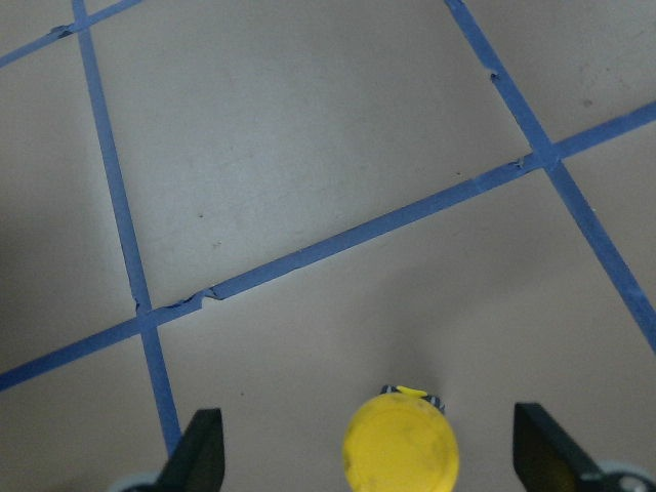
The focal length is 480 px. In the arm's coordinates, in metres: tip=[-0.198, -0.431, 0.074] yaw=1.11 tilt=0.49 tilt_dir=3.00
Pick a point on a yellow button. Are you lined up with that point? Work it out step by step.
Yellow button: pixel (393, 419)
Going straight down, the gripper lands at: (380, 420)
Error right in the picture ≈ 0.005 m
Error up in the picture ≈ 0.000 m
Picture right, in the arm's axes = (cos(yaw), sin(yaw)) = (cos(1.11), sin(1.11)) = (0.445, 0.896)
Picture up, in the arm's axes = (-sin(yaw), cos(yaw)) = (-0.896, 0.445)
Move = error right × picture right + error up × picture up = 0.005 × (0.445, 0.896) + 0.000 × (-0.896, 0.445) = (0.002, 0.004) m
Target = tip + move = (-0.198, -0.431) + (0.002, 0.004) = (-0.196, -0.427) m
Distance to move = √(0.002² + 0.004²) = 0.004 m
Lined up (within 0.02 m)? 0.004 < 0.02, so yes
